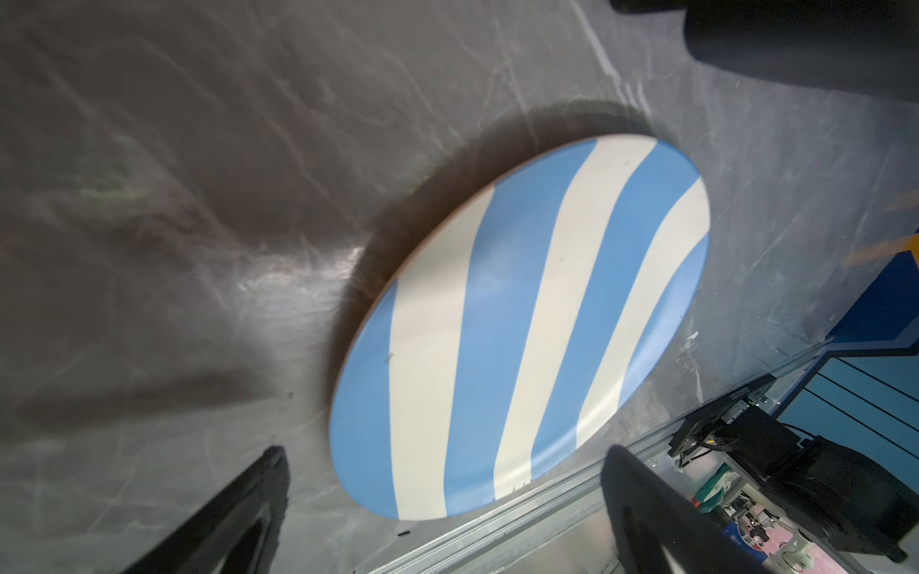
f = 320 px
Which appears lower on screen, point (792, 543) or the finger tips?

point (792, 543)

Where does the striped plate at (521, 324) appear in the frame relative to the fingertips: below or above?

above

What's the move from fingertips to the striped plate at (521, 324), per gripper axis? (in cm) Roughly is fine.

right 3 cm, up 1 cm, forward 5 cm

